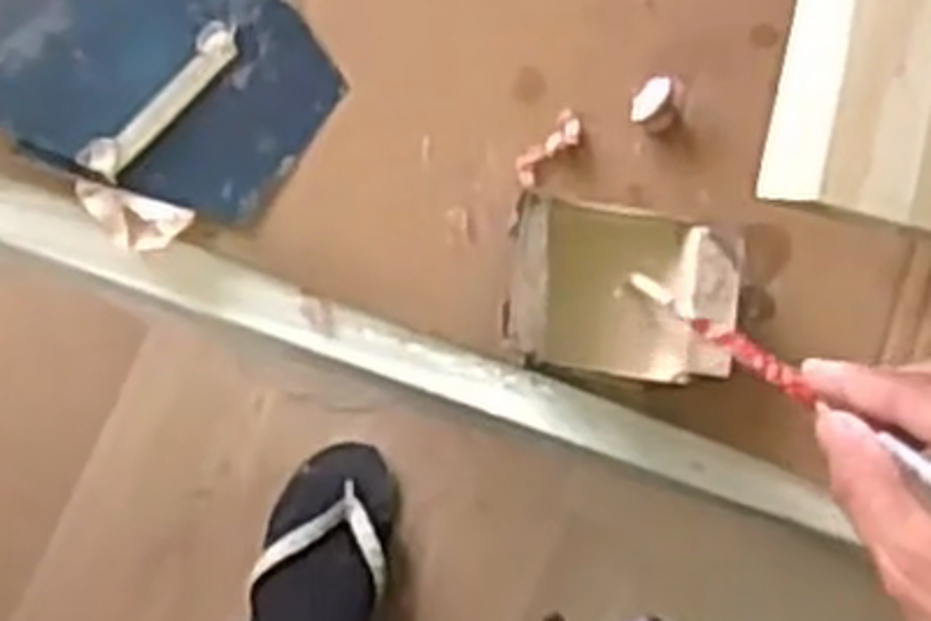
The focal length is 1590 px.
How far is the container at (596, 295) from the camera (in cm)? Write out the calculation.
Edges: (509, 276), (738, 312)
True span ≈ 9.8 cm
Apparent span = √((738 - 509)² + (312 - 276)²) = 232 px
Distance from the camera = focal length × true span / apparent span = 1590 × 9.8 / 232 = 67.2 cm
